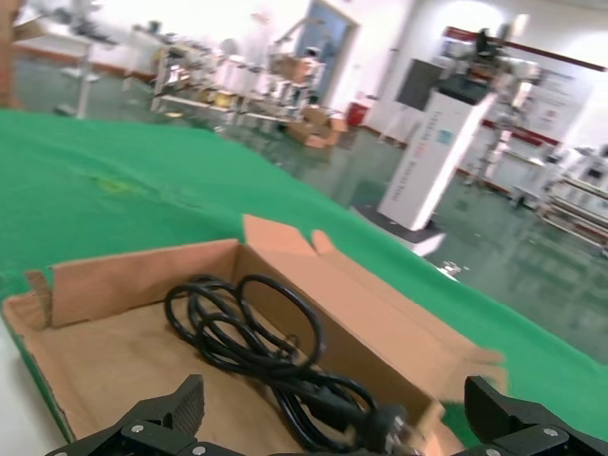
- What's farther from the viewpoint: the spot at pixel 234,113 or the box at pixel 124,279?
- the spot at pixel 234,113
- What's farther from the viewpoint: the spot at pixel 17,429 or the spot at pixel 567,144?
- the spot at pixel 567,144
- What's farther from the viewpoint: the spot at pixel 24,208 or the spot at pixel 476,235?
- the spot at pixel 476,235
